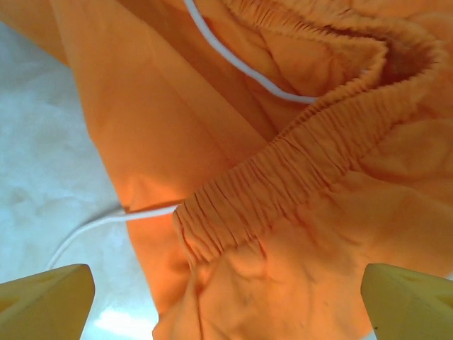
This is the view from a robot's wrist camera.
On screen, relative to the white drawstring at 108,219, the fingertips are lower.
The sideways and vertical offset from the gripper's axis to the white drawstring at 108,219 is 9 cm to the left and 5 cm down.
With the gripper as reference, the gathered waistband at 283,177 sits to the right.
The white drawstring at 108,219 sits 14 cm from the gripper's fingertips.
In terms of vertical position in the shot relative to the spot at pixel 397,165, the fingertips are further down.
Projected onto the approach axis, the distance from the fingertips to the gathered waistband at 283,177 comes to 7 cm.
